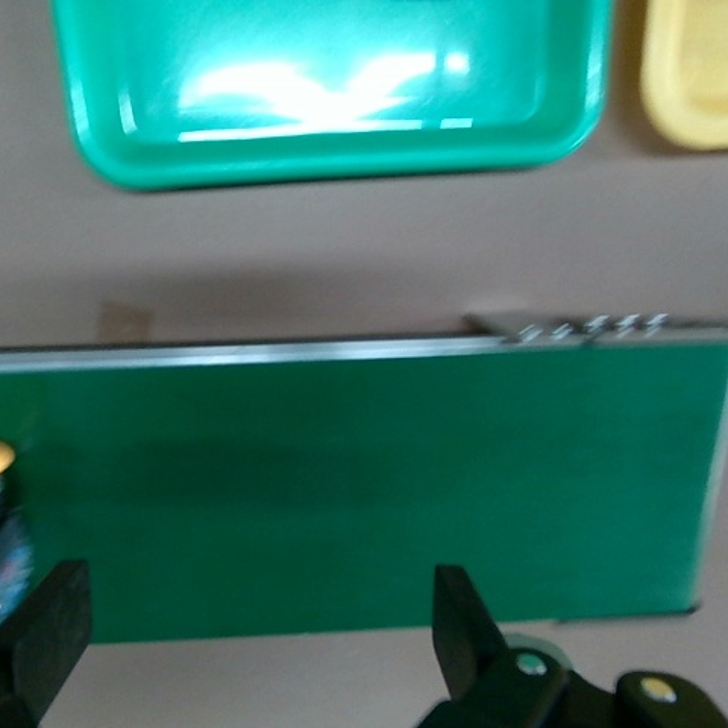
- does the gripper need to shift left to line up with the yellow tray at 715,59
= No
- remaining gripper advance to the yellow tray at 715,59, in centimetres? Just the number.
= 15.2
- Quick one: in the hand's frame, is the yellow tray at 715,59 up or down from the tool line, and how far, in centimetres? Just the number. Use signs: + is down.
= -19.8
